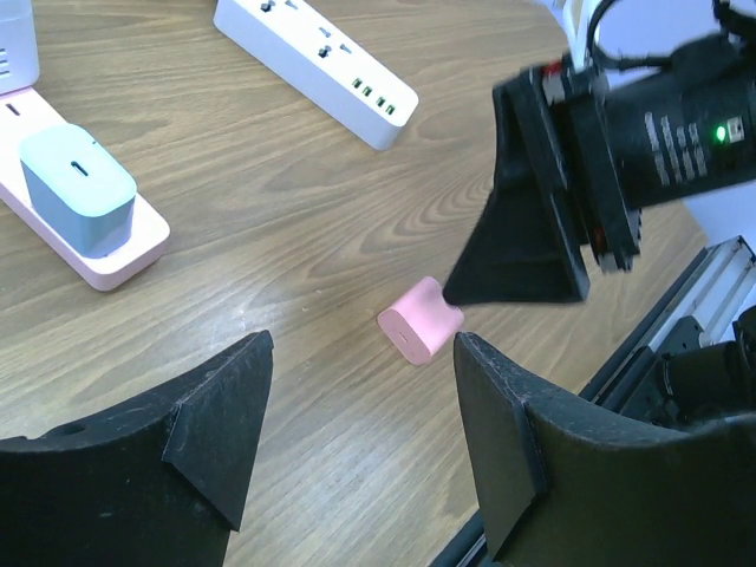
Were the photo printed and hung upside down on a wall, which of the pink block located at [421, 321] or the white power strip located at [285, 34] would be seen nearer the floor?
the white power strip

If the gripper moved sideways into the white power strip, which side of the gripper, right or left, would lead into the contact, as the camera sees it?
left

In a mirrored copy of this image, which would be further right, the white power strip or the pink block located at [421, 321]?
the white power strip

